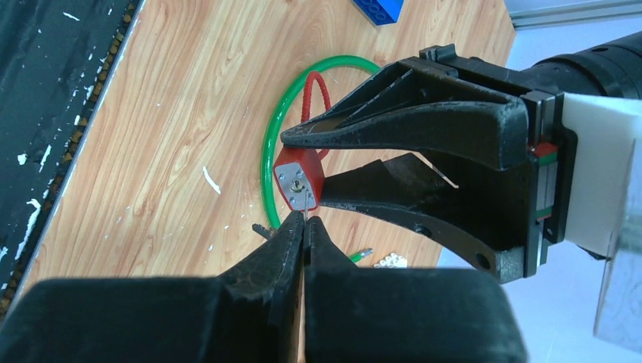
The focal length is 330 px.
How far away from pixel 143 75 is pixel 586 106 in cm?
28.4

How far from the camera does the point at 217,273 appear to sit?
350 millimetres

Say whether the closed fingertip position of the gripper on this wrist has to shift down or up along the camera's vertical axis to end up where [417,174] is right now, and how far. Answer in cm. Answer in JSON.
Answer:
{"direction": "up", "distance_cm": 2.1}

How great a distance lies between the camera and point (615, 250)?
76 mm

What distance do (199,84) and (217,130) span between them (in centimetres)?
4.6

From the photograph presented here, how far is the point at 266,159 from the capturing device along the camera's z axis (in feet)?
1.159

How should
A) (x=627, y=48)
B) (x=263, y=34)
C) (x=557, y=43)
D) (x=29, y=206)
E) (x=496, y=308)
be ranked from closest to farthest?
(x=496, y=308), (x=627, y=48), (x=29, y=206), (x=263, y=34), (x=557, y=43)

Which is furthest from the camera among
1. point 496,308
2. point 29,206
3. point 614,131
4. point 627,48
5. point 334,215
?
point 334,215

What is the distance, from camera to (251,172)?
13.86 inches

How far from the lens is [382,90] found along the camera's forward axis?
0.603 feet

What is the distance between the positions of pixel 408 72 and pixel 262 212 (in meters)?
0.254

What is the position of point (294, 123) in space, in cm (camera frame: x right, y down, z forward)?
(-2.7, -6.5, 37.9)

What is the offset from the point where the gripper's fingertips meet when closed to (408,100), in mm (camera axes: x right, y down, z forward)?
(53, -59, 18)

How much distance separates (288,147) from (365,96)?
53 millimetres

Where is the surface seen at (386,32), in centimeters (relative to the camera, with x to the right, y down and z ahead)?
(9.7, -20.8, 45.5)

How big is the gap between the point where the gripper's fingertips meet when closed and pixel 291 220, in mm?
16

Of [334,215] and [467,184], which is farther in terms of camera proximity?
[334,215]

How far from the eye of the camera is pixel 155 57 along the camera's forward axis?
0.266 m

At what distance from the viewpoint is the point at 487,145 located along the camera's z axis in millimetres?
107

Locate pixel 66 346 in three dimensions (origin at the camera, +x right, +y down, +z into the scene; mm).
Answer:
(-23, 15, 30)

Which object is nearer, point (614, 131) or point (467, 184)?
point (614, 131)

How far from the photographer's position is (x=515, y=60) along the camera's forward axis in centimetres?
77.9

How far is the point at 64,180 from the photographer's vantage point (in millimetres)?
242

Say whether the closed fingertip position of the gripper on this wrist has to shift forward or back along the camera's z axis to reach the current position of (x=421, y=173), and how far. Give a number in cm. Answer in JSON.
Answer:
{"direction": "forward", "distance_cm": 3.5}

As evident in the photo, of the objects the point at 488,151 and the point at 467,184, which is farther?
the point at 467,184

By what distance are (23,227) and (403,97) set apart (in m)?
0.275

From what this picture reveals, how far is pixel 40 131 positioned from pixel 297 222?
0.711 feet
